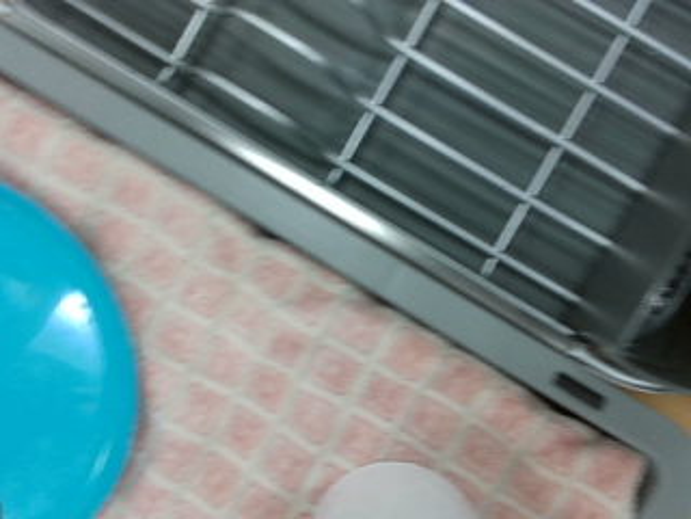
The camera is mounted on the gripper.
Let me know the depth of pixel column 443, row 63.
(1) 54.9 cm
(2) 32.7 cm
(2) 32.7 cm

Let me know the depth of pixel column 132, row 24.
(1) 12.5 cm
(2) 20.5 cm
(3) 33.5 cm
(3) 33.5 cm

Let me know the depth of pixel column 549, row 383.
(1) 24.4 cm
(2) 7.9 cm
(3) 13.9 cm
(4) 4.5 cm
(1) 24.4 cm

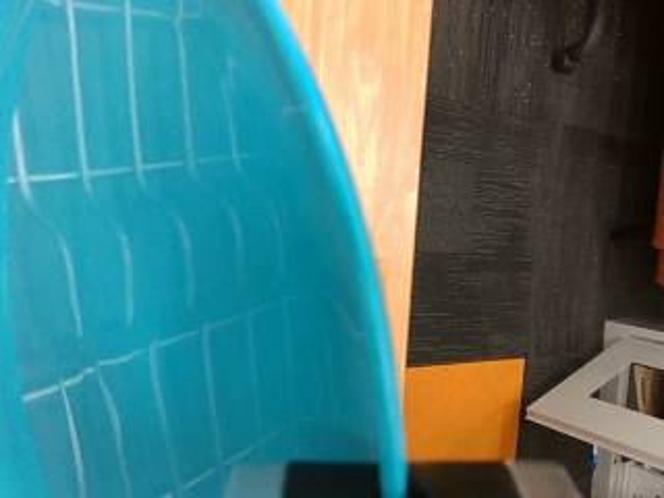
Let me know the depth of pixel column 511, row 268.
(1) 89.2 cm
(2) 159.0 cm
(2) 159.0 cm

Let me know the depth of pixel column 648, row 15.
(1) 573.9 cm
(2) 1013.1 cm
(3) 325.1 cm
(4) 184.2 cm
(4) 184.2 cm

Let me know the depth of pixel column 513, row 428.
(1) 80.5 cm
(2) 163.2 cm
(3) 331.0 cm
(4) 671.1 cm
(2) 163.2 cm

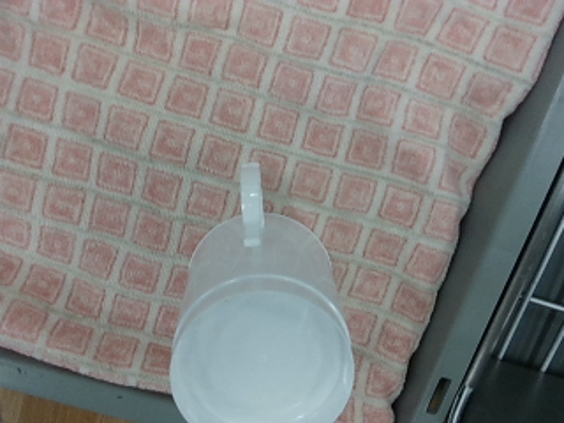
Let me know the depth of pixel column 20, row 48.
(1) 48.4 cm
(2) 24.8 cm
(2) 24.8 cm

Let me know the depth of pixel column 489, row 67.
(1) 15.8 cm
(2) 24.1 cm
(2) 24.1 cm

Let me know the depth of pixel column 29, row 20.
(1) 34.7 cm
(2) 24.6 cm
(2) 24.6 cm

